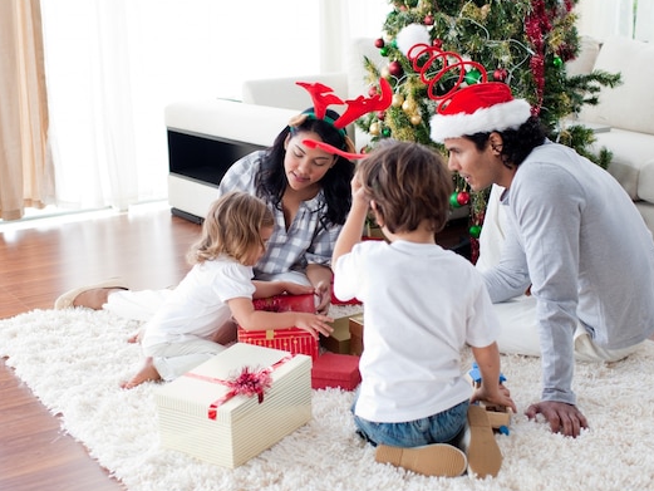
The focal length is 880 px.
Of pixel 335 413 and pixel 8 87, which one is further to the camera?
pixel 8 87

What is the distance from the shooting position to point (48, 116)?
4.41m

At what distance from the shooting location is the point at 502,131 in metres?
2.17

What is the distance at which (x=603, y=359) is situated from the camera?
8.25ft

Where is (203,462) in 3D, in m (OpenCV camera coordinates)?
(-0.28, 0.50, 2.02)

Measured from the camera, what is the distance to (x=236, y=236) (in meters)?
2.43

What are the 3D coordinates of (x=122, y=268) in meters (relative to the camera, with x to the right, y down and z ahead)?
(-0.86, 0.09, 3.69)

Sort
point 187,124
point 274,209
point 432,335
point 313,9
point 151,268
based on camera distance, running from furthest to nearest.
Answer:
1. point 313,9
2. point 187,124
3. point 151,268
4. point 274,209
5. point 432,335

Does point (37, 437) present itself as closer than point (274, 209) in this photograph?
Yes

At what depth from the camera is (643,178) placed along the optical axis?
369 cm

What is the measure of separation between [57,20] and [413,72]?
215cm

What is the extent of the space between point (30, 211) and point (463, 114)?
304cm

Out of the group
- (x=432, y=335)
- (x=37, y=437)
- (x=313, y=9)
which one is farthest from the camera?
(x=313, y=9)

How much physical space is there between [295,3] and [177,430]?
145 inches

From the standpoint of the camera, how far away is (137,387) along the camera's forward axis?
7.97 feet

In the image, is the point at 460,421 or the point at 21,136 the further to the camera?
the point at 21,136

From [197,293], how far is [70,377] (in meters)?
0.43

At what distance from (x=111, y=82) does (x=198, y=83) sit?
21.7 inches

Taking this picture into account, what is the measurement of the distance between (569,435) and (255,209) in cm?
103

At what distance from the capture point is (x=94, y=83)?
4590mm

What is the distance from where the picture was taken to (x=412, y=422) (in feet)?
6.30

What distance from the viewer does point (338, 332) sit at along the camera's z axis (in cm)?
266

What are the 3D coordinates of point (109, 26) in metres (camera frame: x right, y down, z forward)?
(-1.12, -1.13, 4.54)
